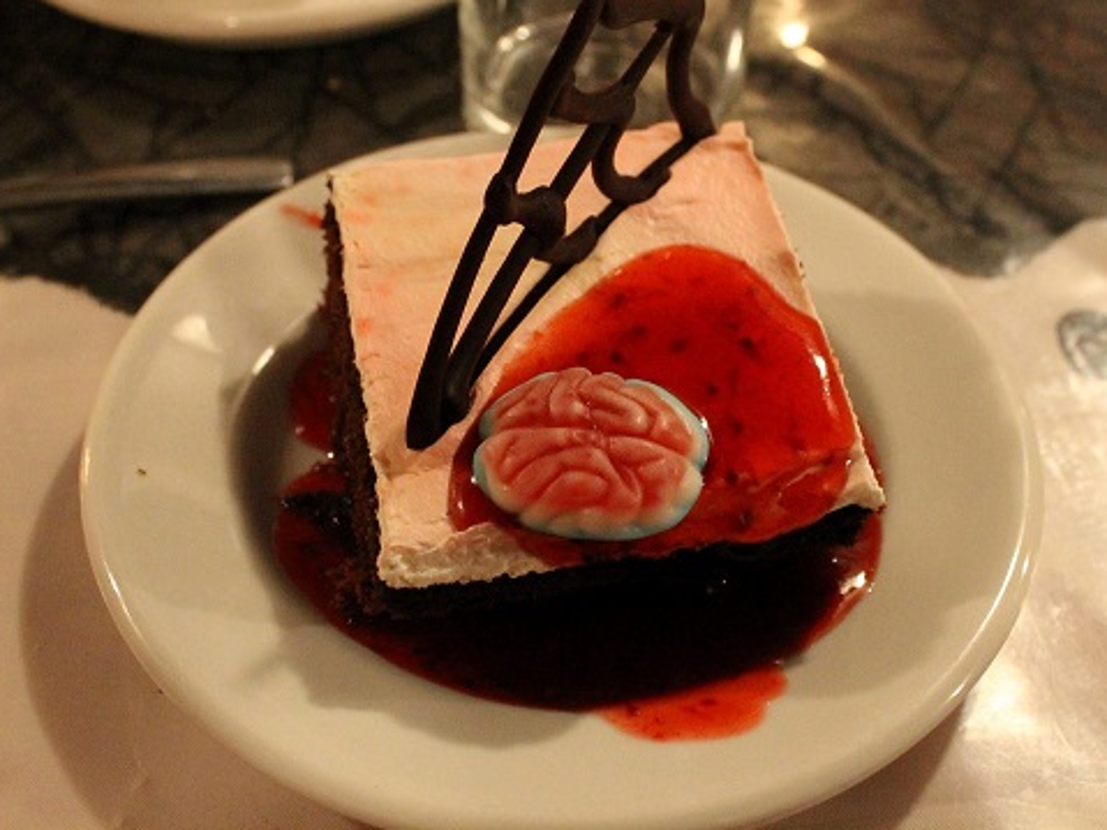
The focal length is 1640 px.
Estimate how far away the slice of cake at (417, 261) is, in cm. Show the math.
Opposite edges: (345, 366), (812, 303)
True span ≈ 8.6 cm
Span in pixels = sqrt((812 - 345)^2 + (366 - 303)^2) = 471 px
Distance = focal length * true span / span in pixels = 1640 * 8.6 / 471 = 29.9 cm
